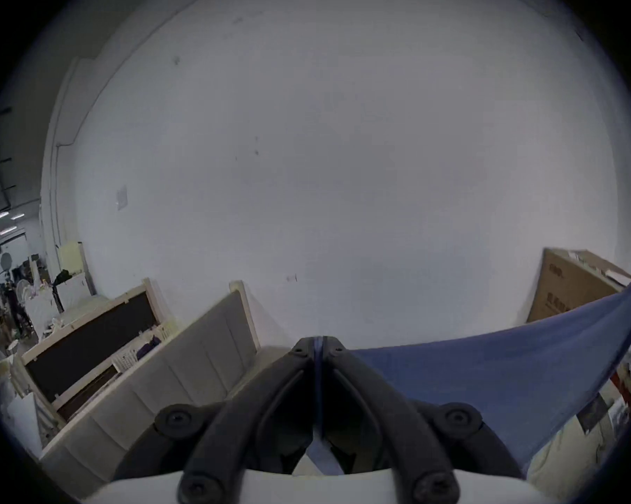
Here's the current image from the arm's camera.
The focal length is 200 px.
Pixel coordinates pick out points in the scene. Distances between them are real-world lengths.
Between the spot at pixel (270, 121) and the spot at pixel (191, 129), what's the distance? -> Approximately 46.6 centimetres.
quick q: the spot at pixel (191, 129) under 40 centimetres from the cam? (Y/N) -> N.
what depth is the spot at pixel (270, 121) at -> The spot at pixel (270, 121) sits about 68.6 centimetres away.
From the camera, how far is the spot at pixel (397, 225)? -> About 70.0 centimetres.
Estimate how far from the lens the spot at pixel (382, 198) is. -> Close to 68.7 centimetres.
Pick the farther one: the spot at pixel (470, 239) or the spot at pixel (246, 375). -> I'd go with the spot at pixel (246, 375).
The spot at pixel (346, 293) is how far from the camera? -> It's 81.8 centimetres away.
